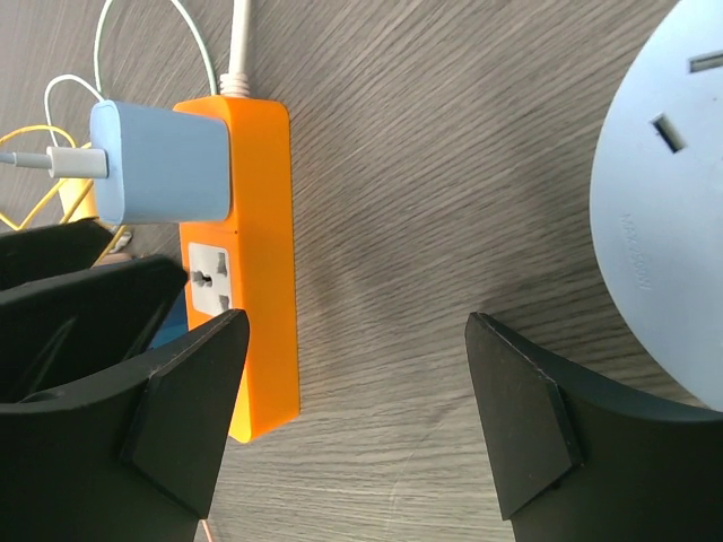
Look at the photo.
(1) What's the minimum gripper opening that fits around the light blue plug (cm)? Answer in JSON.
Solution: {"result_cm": 4.2}
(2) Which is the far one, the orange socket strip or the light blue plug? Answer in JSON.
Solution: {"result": "orange socket strip"}
